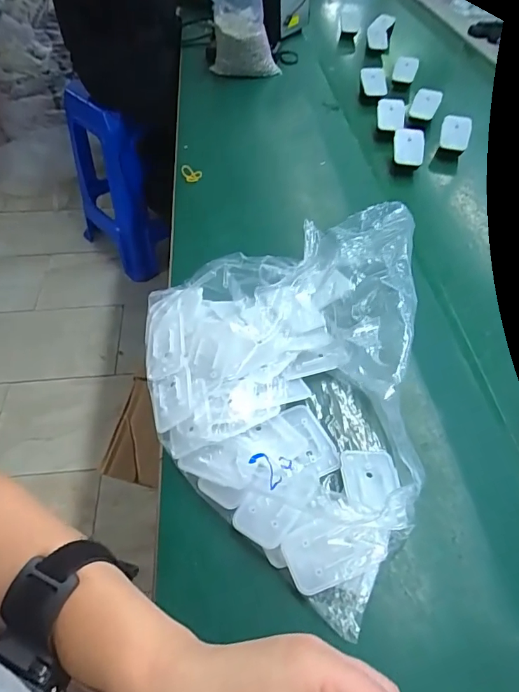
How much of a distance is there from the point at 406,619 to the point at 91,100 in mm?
1262

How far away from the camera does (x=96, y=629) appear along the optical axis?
0.230 metres

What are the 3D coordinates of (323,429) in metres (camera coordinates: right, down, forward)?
(0.056, 0.074, 0.402)

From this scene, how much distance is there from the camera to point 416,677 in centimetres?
29.1

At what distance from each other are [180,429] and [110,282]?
1221mm

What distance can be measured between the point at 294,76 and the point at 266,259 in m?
0.601

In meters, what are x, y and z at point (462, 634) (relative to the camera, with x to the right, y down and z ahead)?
(0.135, 0.192, 0.304)

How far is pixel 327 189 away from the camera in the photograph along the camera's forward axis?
2.091ft

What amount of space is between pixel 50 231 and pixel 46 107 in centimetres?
50.8

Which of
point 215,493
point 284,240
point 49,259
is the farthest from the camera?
point 49,259

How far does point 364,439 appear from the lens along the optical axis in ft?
1.304

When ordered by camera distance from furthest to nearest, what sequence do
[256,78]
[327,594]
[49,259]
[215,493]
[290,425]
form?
[49,259]
[256,78]
[290,425]
[215,493]
[327,594]

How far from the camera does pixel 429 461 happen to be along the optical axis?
382mm

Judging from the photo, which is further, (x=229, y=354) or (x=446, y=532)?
(x=229, y=354)

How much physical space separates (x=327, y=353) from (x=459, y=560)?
20.0cm

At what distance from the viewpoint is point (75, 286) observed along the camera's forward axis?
4.925 ft

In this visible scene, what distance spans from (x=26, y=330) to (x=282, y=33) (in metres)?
1.102

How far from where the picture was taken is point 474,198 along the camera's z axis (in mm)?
606

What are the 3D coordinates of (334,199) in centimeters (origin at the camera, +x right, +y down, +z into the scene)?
(10.5, -20.5, 63.9)

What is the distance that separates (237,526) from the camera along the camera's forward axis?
1.139 feet

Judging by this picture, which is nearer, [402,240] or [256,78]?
[402,240]

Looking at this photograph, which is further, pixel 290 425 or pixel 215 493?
pixel 290 425

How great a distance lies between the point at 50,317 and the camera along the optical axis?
1431 mm
